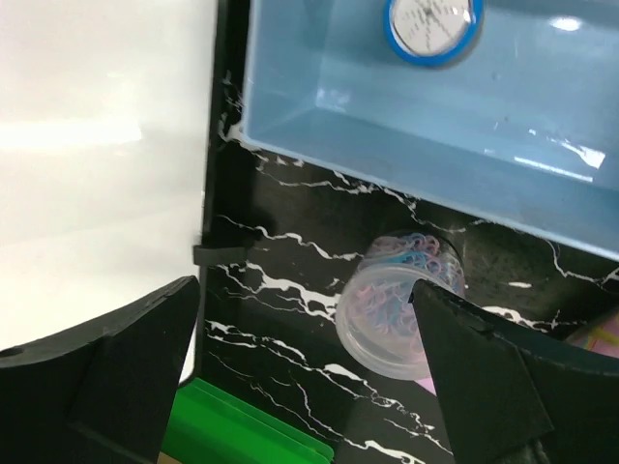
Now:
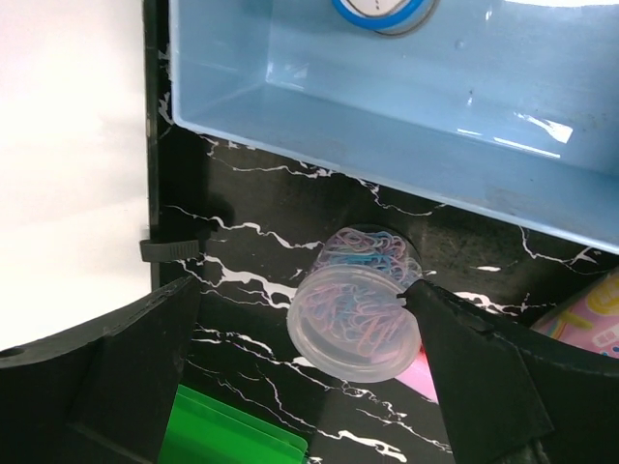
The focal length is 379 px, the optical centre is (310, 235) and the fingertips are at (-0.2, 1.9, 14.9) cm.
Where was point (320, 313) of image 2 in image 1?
[366, 313]
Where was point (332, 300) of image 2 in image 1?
[377, 300]
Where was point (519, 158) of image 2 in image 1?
[552, 180]
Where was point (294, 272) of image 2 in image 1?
[331, 281]
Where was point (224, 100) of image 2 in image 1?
[282, 121]
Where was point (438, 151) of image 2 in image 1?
[475, 171]
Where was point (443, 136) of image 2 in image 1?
[480, 158]
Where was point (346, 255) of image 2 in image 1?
[383, 259]
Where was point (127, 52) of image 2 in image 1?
[191, 78]
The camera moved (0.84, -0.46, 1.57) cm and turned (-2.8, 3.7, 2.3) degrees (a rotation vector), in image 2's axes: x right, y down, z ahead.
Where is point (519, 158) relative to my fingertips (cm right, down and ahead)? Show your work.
In image 1: (552, 180)
Lens distortion: small
Without the rotation = (552, 180) rotated by (2.8, -3.7, -2.3) degrees = (518, 154)
Shift in y = 154 - 158 = -4 px, too small to triangulate
Depth by eye ≈ 15.3 cm
Right of the camera = (x - centre x) * depth / focal length = (519 - 310) * 15.3 / 379 = 8.4 cm
Down from the camera = (y - centre y) * depth / focal length = (158 - 235) * 15.3 / 379 = -3.1 cm
Offset = (right, down, depth) - fingertips = (8.4, -3.1, 15.3) - (-0.2, 1.9, 14.9) = (8.6, -5.0, 0.4) cm
Would closing now pinch that exact spot? no
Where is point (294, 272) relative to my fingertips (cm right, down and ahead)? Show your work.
In image 1: (331, 281)
Lens distortion: small
Without the rotation = (331, 281) rotated by (2.8, -3.7, -2.3) degrees = (308, 262)
Shift in x = 308 - 294 = 14 px
Pixels from centre = 308 - 310 = -2 px
Depth = (focal length * move right - pixels from centre * move ahead) / shift = (379 * 0.84 - (-2) * 1.57) / 14 = (318.36 - (-3.14)) / 14 = 321.5 / 14 = 23.0 cm
Right of the camera = (x - centre x) * depth / focal length = (294 - 310) * 23.0 / 379 = -1.0 cm
Down from the camera = (y - centre y) * depth / focal length = (272 - 235) * 23.0 / 379 = 2.2 cm
Offset = (right, down, depth) - fingertips = (-1.0, 2.2, 23.0) - (-0.2, 1.9, 14.9) = (-0.8, 0.3, 8.1) cm
Would closing now pinch that exact spot? no
